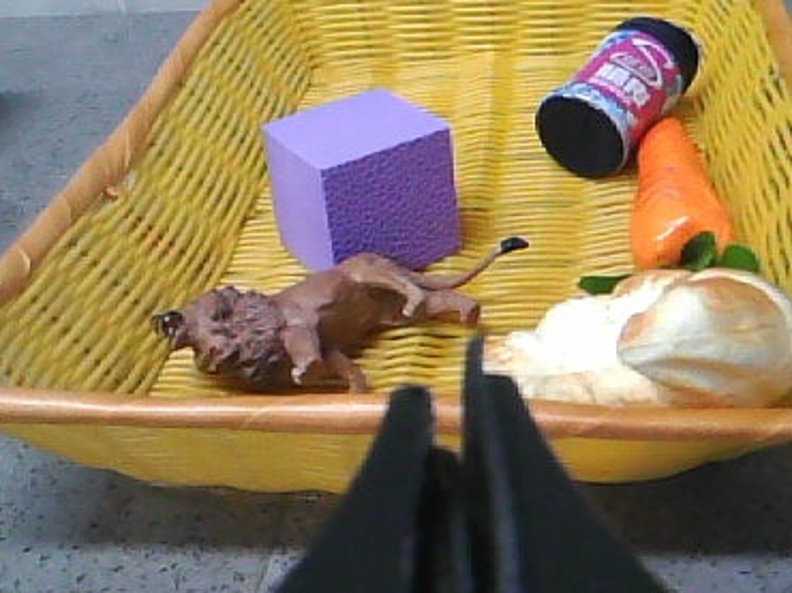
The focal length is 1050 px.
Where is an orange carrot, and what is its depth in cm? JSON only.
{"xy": [679, 204], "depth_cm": 39.8}
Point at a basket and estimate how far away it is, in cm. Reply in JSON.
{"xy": [469, 26], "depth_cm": 62.1}
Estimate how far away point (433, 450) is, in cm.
9.6
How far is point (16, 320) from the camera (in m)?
0.358
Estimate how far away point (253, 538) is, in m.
0.336
